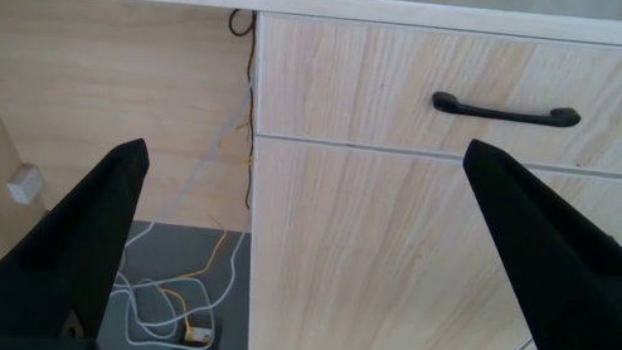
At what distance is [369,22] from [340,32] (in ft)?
0.082

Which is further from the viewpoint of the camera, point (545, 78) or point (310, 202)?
point (310, 202)

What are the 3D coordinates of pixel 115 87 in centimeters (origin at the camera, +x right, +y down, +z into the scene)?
(-47.3, -21.2, 98.7)

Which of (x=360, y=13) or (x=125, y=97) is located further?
(x=125, y=97)

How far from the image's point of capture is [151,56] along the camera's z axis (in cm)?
92.8

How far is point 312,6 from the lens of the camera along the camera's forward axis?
339 millimetres

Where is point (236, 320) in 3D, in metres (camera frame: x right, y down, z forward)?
(-0.202, 0.393, 1.135)

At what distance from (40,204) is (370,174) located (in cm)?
121.5

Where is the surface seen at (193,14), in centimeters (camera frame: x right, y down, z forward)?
(-24.5, -33.5, 86.0)

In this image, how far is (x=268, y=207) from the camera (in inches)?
20.39

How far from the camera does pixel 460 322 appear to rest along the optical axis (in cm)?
68.3

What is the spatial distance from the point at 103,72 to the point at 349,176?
76.0 centimetres

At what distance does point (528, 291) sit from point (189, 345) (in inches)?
44.36

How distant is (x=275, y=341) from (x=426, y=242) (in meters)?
0.376

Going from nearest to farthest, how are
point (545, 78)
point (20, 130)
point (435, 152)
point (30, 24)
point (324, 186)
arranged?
point (545, 78)
point (435, 152)
point (324, 186)
point (30, 24)
point (20, 130)

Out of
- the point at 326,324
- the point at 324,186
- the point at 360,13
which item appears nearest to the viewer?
the point at 360,13

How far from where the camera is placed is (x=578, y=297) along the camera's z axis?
8.8 centimetres

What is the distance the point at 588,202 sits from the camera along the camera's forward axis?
0.488 metres

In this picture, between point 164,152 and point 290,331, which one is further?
point 164,152

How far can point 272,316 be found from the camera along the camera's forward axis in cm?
70.8

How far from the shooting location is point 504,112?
390mm

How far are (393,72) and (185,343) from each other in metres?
0.970

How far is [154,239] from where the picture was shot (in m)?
1.266
